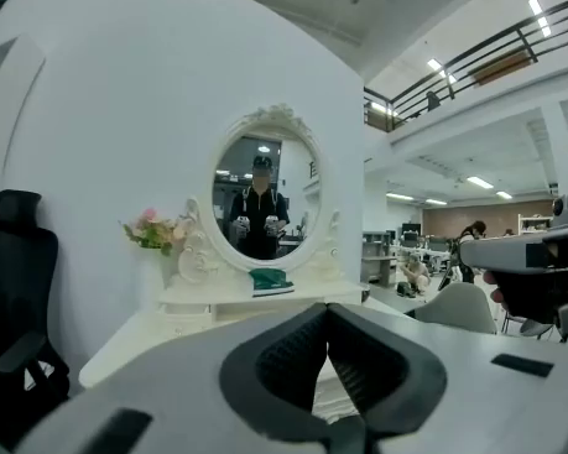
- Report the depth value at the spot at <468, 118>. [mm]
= 1548
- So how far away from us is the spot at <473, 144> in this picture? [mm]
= 1877
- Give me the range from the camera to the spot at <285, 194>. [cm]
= 81.2
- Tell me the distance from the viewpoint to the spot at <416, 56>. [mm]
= 2445
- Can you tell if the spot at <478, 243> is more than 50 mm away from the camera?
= yes
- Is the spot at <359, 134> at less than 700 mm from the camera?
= no
